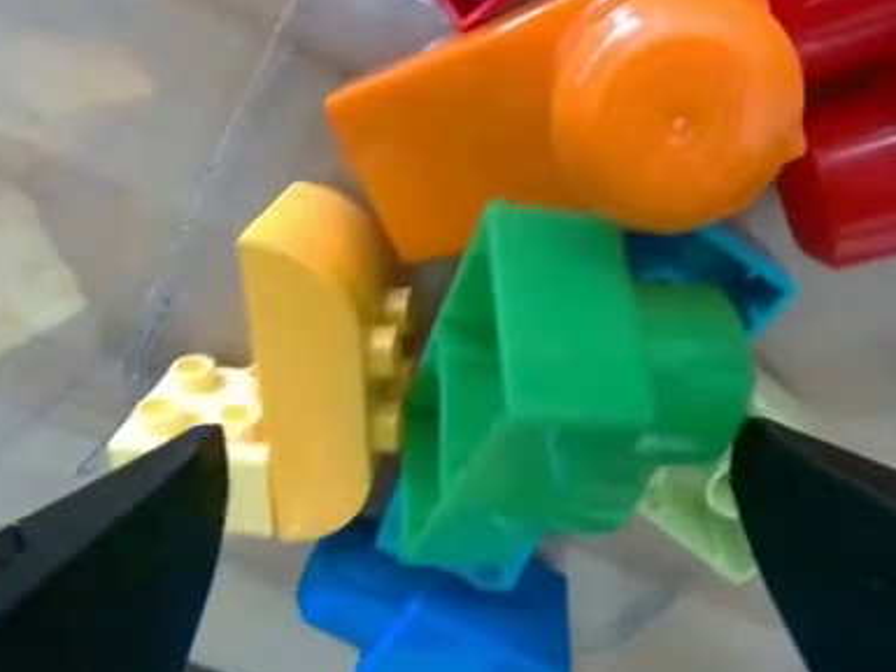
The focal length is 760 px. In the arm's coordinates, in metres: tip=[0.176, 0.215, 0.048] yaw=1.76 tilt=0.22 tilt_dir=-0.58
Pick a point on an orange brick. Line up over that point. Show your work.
Orange brick: pixel (582, 112)
Where the gripper would land: (502, 466)
Offset right in the image ≈ 0.006 m
Offset up in the image ≈ 0.050 m
Image right, in the arm's axes = (cos(yaw), sin(yaw)) = (cos(1.76), sin(1.76)) = (-0.188, 0.982)
Image up, in the arm's axes = (-sin(yaw), cos(yaw)) = (-0.982, -0.188)
Move = offset right * image right + offset up * image up = 0.006 * (-0.188, 0.982) + 0.050 * (-0.982, -0.188) = (-0.050, -0.004) m
Target = tip + move = (0.176, 0.215) + (-0.050, -0.004) = (0.126, 0.211) m
Distance to move = sqrt((-0.050)^2 + (-0.004)^2) = 0.050 m
Lined up before moving (within 0.02 m)? 0.050 >= 0.02, so no
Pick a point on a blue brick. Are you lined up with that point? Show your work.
Blue brick: pixel (443, 605)
Where the gripper would land: (502, 466)
Offset right in the image ≈ -0.011 m
Offset up in the image ≈ -0.057 m
Image right, in the arm's axes = (cos(yaw), sin(yaw)) = (cos(1.76), sin(1.76)) = (-0.188, 0.982)
Image up, in the arm's axes = (-sin(yaw), cos(yaw)) = (-0.982, -0.188)
Move = offset right * image right + offset up * image up = -0.011 * (-0.188, 0.982) + (-0.057) * (-0.982, -0.188) = (0.058, 0.000) m
Target = tip + move = (0.176, 0.215) + (0.058, 0.000) = (0.234, 0.215) m
Distance to move = sqrt(0.058^2 + 0.000^2) = 0.058 m
Lined up (within 0.02 m)? 0.058 >= 0.02, so no
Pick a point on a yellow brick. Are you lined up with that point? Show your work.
Yellow brick: pixel (308, 356)
Where the gripper would land: (502, 466)
Offset right in the image ≈ -0.035 m
Offset up in the image ≈ 0.002 m
Image right, in the arm's axes = (cos(yaw), sin(yaw)) = (cos(1.76), sin(1.76)) = (-0.188, 0.982)
Image up, in the arm's axes = (-sin(yaw), cos(yaw)) = (-0.982, -0.188)
Move = offset right * image right + offset up * image up = -0.035 * (-0.188, 0.982) + 0.002 * (-0.982, -0.188) = (0.005, -0.035) m
Target = tip + move = (0.176, 0.215) + (0.005, -0.035) = (0.181, 0.180) m
Distance to move = sqrt(0.005^2 + (-0.035)^2) = 0.035 m
Lined up (within 0.02 m)? 0.035 >= 0.02, so no
